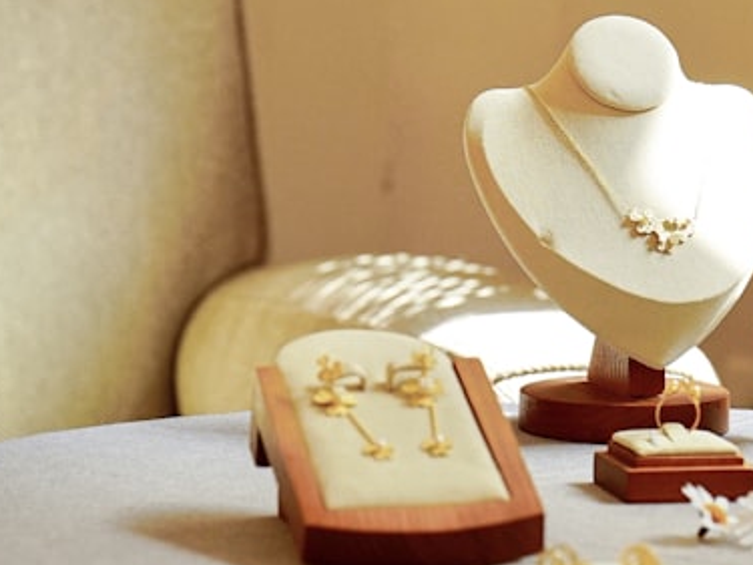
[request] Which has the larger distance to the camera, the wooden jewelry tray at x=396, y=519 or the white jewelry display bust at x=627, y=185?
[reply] white jewelry display bust
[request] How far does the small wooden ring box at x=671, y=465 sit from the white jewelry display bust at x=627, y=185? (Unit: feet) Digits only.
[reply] 0.6
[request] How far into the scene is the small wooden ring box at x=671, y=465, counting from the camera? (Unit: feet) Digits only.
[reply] 5.6
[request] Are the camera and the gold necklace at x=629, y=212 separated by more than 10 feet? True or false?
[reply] False
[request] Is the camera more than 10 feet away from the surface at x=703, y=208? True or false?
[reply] False
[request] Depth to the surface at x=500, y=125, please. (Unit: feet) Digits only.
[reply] 6.1
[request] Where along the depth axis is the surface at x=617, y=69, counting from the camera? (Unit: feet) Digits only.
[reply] 6.1
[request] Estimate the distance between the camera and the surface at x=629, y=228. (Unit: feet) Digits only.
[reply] 6.0
